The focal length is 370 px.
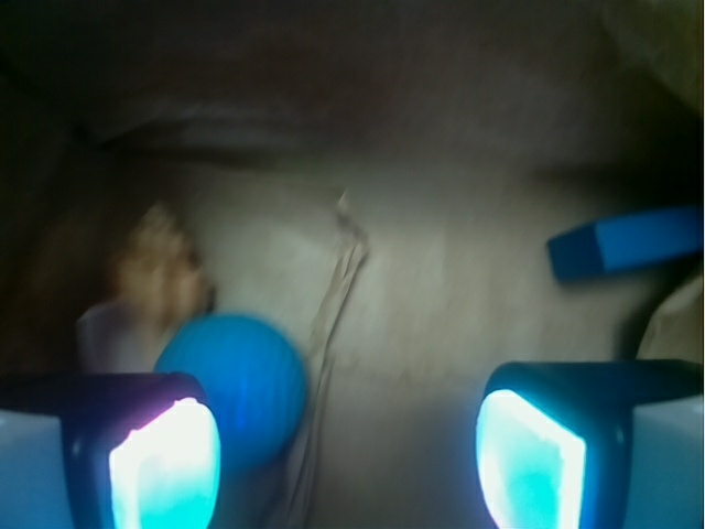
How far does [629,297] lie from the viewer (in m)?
0.122

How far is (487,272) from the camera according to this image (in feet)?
0.416

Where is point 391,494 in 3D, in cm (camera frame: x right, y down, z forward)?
(1.9, 7.4, 11.6)

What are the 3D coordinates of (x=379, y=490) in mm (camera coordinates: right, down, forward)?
(15, 73, 117)

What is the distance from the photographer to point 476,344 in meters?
0.124

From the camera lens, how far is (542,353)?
0.121 metres

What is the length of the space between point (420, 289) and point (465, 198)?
0.121ft

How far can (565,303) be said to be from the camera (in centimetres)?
12.3

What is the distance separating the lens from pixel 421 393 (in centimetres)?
12.2

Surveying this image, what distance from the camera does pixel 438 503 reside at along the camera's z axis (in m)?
0.116

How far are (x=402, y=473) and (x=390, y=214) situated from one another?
88 mm

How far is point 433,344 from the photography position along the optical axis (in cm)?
12.4

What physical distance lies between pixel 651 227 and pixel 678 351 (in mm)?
46

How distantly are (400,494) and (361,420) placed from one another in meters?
0.027

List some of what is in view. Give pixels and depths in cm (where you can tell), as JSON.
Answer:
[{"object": "round teal ball", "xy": [238, 375]}, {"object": "shell", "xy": [153, 278]}, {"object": "block", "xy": [628, 244], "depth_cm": 10.8}]
